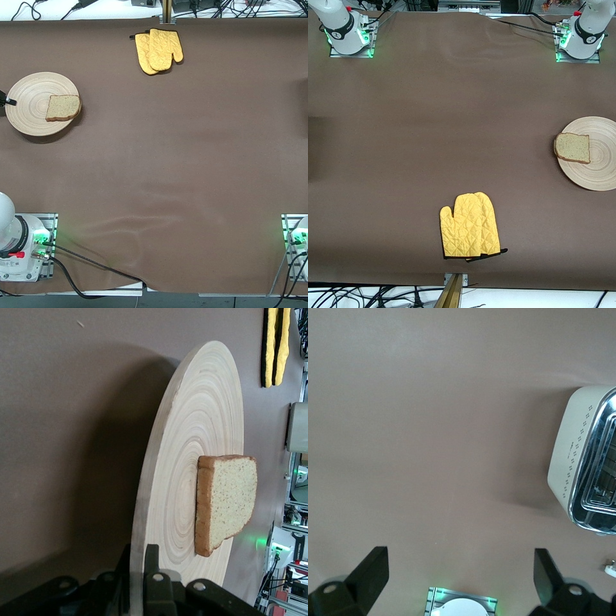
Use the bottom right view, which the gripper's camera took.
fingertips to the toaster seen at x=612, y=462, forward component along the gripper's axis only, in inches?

~10.5 in

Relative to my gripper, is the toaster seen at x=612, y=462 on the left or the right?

Right

